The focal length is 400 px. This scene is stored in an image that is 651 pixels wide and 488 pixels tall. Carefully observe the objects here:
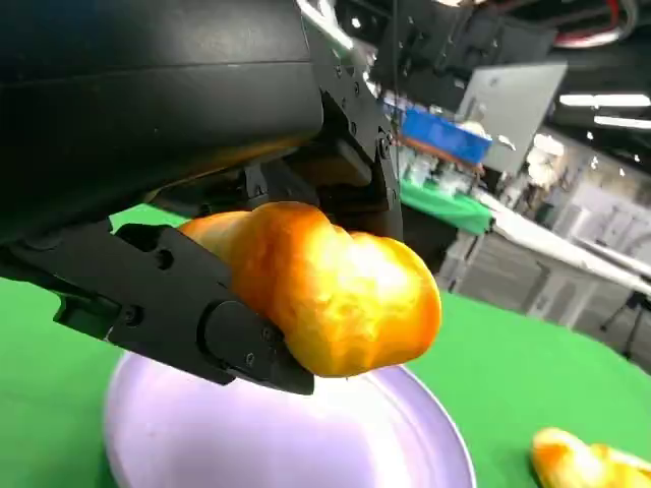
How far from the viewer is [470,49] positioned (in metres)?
2.147

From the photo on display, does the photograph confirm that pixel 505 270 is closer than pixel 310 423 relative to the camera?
No

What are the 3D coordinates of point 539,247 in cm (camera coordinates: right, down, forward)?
(60.2, 0.6, 115.1)

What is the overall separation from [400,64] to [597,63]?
13.488 feet

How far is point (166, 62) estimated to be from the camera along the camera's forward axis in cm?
6.3

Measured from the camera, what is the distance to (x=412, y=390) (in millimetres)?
272

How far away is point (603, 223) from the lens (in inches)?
206.90

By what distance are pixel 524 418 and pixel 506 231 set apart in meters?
0.851

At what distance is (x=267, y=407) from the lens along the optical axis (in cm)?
23.5

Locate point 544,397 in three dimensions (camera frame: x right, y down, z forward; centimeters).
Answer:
(20.5, 14.6, 38.0)

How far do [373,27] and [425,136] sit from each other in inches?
176.78

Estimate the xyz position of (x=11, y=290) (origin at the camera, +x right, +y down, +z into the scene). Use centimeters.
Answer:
(-20.5, 2.9, 25.4)

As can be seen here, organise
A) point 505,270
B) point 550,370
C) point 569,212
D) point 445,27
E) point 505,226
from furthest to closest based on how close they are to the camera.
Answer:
1. point 569,212
2. point 505,270
3. point 445,27
4. point 505,226
5. point 550,370

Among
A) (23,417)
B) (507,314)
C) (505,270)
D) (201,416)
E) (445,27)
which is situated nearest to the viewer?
(23,417)

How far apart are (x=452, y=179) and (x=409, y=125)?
18.5 centimetres

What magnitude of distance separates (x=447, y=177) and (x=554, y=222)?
17.480 ft

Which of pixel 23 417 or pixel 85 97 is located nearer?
pixel 85 97

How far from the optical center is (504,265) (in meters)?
2.822

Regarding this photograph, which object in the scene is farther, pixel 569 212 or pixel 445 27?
pixel 569 212

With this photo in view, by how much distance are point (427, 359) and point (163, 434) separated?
24.5cm

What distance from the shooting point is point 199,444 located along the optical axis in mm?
195

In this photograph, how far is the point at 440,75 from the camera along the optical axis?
2.263 meters

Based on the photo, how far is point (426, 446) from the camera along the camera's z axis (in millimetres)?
242
